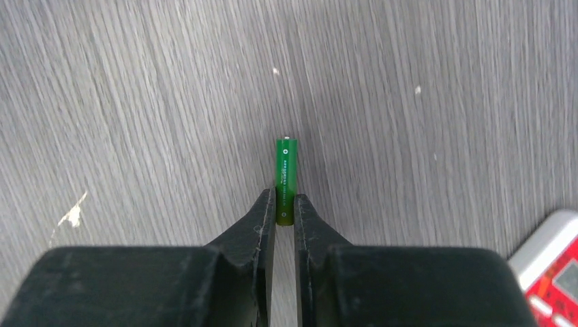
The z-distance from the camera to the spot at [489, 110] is 6.0 in.
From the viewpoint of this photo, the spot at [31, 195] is 5.8 in away.
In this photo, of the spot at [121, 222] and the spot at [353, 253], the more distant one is the spot at [121, 222].
